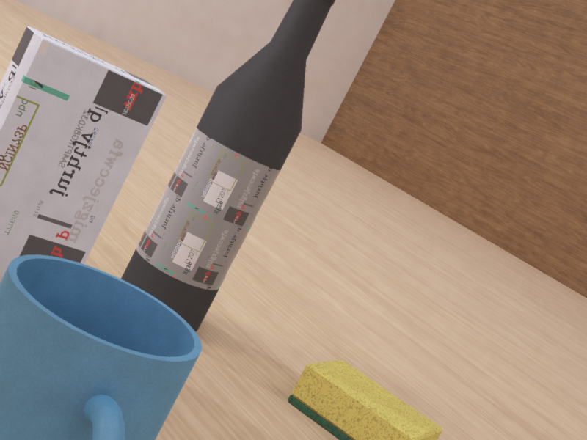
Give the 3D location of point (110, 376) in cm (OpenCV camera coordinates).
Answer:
(-6.1, 5.2, 29.1)

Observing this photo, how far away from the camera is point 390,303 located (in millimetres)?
1275

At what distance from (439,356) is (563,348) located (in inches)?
29.28

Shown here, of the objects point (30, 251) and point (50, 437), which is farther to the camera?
point (30, 251)

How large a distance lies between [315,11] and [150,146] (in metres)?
0.929

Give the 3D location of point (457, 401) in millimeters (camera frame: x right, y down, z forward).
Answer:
(174, 192, 932)

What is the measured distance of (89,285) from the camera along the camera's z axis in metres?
0.357

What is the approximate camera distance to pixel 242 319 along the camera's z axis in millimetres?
825

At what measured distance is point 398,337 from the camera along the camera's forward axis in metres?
1.087

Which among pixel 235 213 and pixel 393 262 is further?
pixel 393 262

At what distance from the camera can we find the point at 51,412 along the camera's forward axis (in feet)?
0.953

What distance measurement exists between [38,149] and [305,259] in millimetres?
757

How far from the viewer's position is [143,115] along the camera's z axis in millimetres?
574

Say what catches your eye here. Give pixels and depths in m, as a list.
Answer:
- box (65, 146): 0.556 m

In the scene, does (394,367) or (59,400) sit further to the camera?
(394,367)

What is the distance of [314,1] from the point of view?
67.8 cm

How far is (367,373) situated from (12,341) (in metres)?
0.602

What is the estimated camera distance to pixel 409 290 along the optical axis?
4.844 feet
